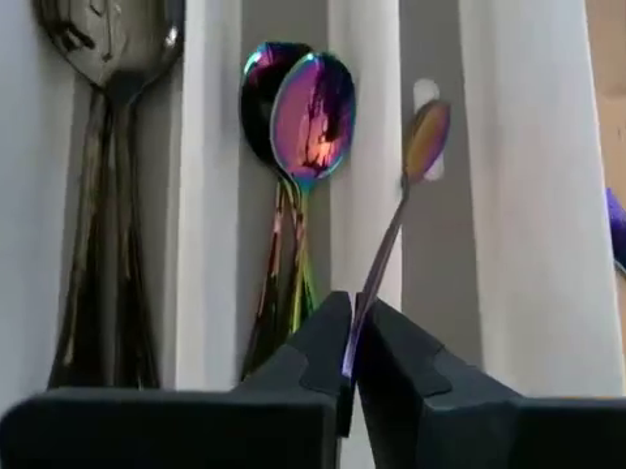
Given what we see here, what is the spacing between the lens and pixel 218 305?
13.7 cm

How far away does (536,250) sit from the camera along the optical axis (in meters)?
0.16

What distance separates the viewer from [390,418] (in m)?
0.07

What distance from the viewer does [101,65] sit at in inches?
5.56

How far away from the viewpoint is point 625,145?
0.607 feet

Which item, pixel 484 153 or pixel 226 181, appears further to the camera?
pixel 484 153

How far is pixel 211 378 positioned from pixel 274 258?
0.147ft

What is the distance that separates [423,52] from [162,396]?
6.86 inches

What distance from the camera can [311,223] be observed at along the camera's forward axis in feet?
0.51

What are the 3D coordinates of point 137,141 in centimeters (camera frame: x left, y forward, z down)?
(6.2, 14.8, -3.3)

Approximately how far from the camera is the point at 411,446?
0.202 ft

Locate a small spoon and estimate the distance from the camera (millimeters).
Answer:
(404, 196), 155 millimeters

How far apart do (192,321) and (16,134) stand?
7.9 cm

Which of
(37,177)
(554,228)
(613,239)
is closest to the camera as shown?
(37,177)

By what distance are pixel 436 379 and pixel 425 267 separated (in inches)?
4.13

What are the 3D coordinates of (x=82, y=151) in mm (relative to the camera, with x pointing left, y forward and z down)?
(79, 145, -29)

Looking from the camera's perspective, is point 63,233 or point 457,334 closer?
point 63,233

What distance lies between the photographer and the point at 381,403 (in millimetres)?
77
